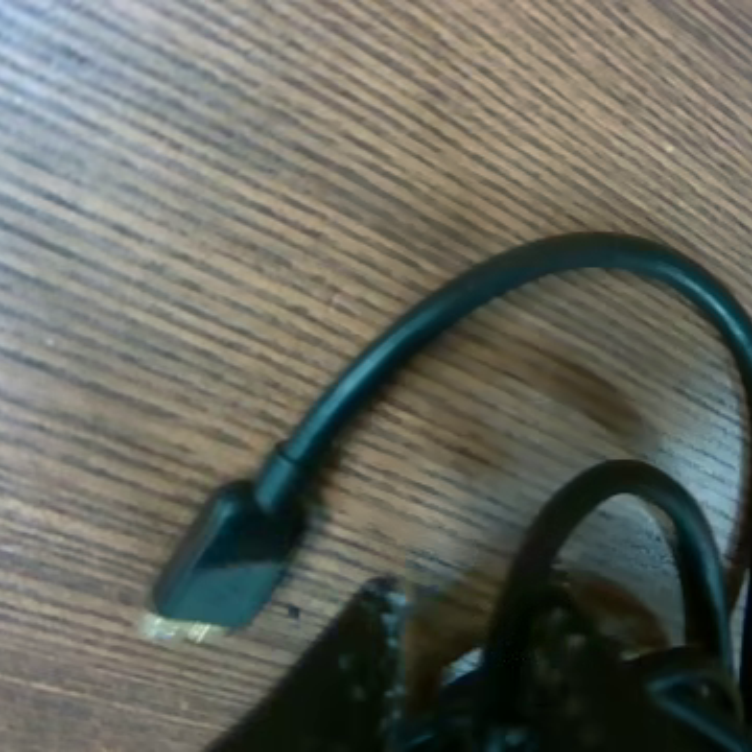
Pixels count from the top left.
teleop here, will the plug fit between the pads at 3 centimeters open? Return a boolean.
Answer: true
Where along the depth axis is the plug, counting from the camera?
Answer: about 10.1 centimeters
